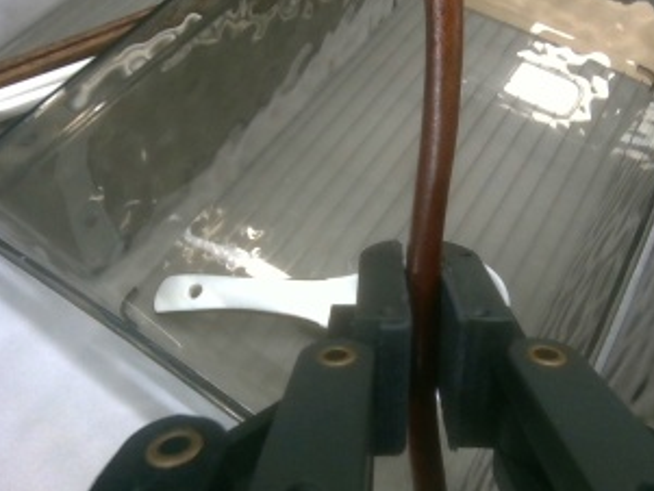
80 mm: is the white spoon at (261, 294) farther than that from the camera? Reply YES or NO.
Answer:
YES
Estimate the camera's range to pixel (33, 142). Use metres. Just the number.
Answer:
0.147
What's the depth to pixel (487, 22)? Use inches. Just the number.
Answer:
10.4
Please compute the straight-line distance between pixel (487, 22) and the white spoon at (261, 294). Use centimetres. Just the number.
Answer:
20.6
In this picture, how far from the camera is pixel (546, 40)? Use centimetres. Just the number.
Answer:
25.5
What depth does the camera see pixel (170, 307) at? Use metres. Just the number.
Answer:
0.186
